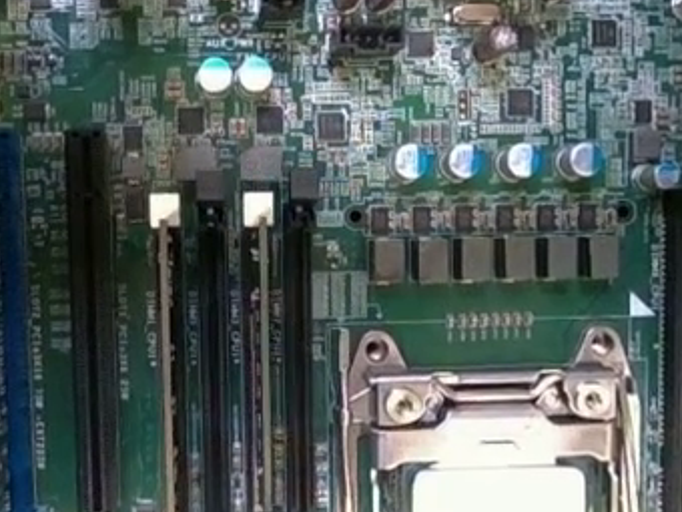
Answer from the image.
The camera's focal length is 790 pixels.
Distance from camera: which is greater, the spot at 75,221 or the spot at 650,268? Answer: The spot at 650,268
